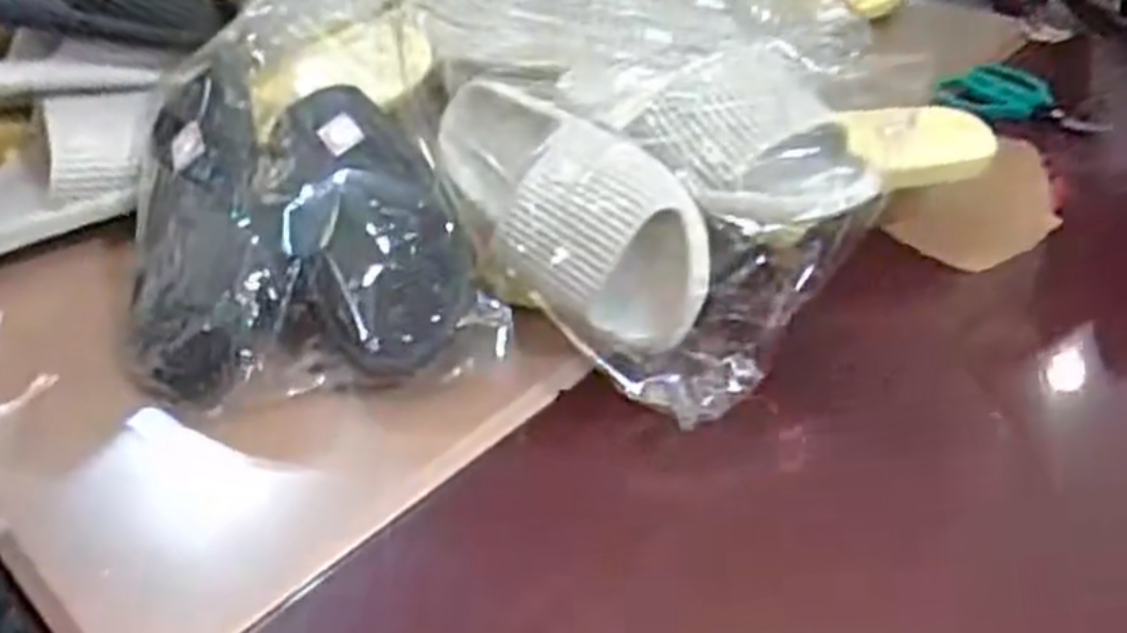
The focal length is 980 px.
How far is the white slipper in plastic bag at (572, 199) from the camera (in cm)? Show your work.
Edge pixels: (438, 147), (709, 284)
Physical size: about 19.5 cm
Size in pixels = sqrt((709 - 438)^2 + (284 - 147)^2) = 304 px
Depth = focal length * physical size / size in pixels = 980 * 19.5 / 304 = 62.9 cm
